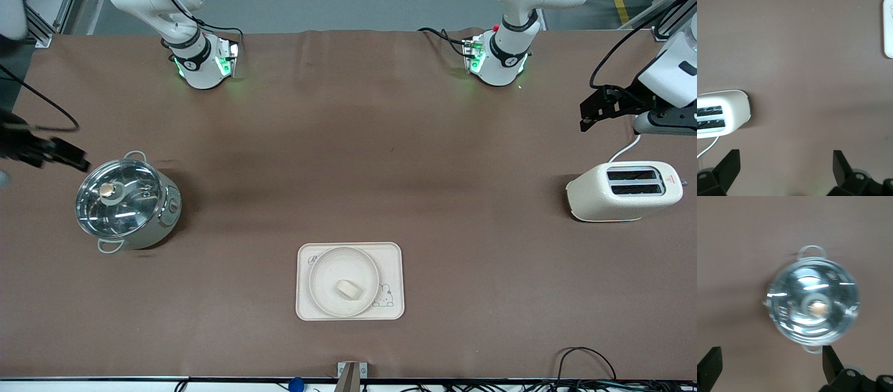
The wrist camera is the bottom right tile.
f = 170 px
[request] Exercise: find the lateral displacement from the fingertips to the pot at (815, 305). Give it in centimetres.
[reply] 9 centimeters to the right
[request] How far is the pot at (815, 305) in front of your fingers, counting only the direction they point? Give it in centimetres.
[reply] 25 centimeters
